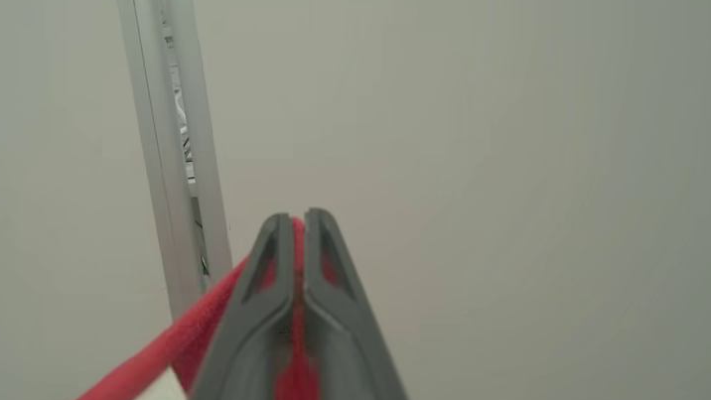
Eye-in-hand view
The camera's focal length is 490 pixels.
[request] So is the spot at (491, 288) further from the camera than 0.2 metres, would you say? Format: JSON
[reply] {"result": true}
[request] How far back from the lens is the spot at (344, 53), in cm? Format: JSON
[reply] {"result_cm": 43.3}
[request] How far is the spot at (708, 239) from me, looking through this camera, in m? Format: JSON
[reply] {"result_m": 0.409}
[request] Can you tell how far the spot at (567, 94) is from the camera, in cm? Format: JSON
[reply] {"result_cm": 41.7}
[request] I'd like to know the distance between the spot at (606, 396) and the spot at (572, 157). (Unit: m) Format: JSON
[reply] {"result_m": 0.207}
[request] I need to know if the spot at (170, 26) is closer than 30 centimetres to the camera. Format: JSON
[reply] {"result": false}
